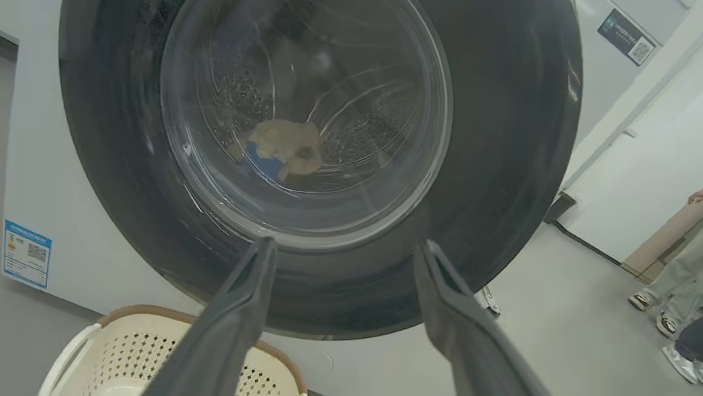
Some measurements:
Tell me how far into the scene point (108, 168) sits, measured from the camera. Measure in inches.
Roughly 14.5 inches
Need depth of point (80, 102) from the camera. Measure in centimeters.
Roughly 32.7 centimeters
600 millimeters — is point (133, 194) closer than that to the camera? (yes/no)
Yes
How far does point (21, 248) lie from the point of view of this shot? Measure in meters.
Roughly 0.430 meters
